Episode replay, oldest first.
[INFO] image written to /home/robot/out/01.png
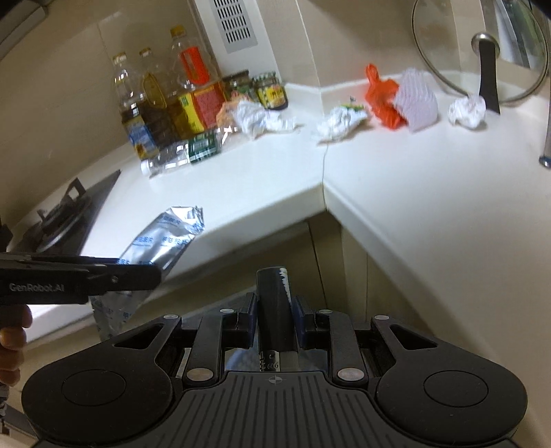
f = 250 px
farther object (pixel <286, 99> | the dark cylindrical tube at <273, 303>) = pixel <286, 99>
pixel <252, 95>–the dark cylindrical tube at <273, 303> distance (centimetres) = 54.6
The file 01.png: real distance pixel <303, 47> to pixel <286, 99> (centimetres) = 18.8
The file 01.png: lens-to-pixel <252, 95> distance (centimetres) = 53.9
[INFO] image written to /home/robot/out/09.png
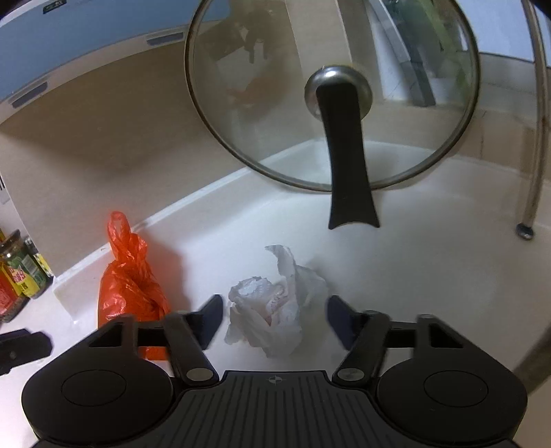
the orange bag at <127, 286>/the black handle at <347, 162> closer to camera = orange bag
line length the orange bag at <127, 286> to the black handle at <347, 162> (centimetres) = 23.0
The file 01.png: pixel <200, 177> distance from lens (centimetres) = 39.4
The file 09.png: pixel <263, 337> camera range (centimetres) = 14.6
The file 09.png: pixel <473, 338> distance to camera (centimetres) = 13.6
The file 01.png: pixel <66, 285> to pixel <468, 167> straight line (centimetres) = 38.0
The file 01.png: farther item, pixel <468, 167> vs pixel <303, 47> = pixel <303, 47>
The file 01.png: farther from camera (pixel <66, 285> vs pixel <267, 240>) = pixel <267, 240>
